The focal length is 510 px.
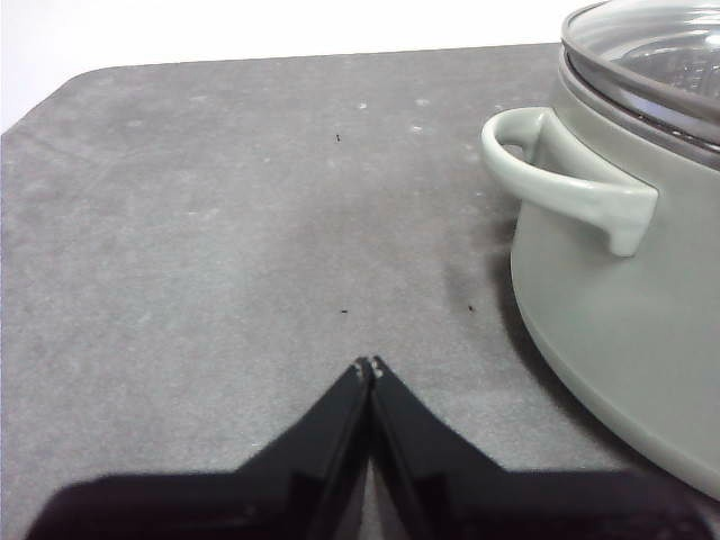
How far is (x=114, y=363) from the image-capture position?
27.3 centimetres

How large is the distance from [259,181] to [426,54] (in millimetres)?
383

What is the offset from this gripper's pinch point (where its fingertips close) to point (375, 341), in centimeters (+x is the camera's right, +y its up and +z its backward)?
(0.4, -1.2, -14.6)

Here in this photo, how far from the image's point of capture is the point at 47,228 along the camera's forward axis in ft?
1.250

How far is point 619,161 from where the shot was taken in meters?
0.166

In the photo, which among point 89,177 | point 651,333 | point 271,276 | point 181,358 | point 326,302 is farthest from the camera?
point 89,177

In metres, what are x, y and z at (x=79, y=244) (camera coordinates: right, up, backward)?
(-0.204, 0.018, -0.363)

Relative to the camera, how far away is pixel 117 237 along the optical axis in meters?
0.368

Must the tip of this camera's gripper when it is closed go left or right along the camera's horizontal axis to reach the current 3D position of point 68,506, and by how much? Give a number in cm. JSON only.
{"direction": "left", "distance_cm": 3.1}

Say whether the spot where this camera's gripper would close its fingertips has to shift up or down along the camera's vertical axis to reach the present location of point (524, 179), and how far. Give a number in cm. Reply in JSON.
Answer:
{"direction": "up", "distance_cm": 5.6}

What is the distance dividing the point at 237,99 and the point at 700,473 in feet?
1.818

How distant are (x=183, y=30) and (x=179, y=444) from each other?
63.1 centimetres

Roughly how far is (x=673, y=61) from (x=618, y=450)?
0.654 feet

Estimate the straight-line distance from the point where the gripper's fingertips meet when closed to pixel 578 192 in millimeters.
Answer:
87

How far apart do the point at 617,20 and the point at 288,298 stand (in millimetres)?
226

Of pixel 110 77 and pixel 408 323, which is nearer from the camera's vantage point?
pixel 408 323

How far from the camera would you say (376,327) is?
0.944 ft

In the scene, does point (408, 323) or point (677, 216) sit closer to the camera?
point (677, 216)

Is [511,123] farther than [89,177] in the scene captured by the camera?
No

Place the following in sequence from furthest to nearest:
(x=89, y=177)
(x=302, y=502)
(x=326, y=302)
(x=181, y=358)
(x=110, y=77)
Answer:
(x=110, y=77) → (x=89, y=177) → (x=326, y=302) → (x=181, y=358) → (x=302, y=502)

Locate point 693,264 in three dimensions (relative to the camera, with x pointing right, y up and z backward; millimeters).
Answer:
(98, 2, -155)

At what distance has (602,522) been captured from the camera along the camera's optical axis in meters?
0.052

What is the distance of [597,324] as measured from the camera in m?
0.198

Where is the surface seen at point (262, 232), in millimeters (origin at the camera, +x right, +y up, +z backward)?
(-76, 28, -368)

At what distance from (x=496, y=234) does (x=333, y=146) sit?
0.194 m

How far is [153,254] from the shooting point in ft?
1.151

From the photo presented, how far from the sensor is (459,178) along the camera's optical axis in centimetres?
42.0
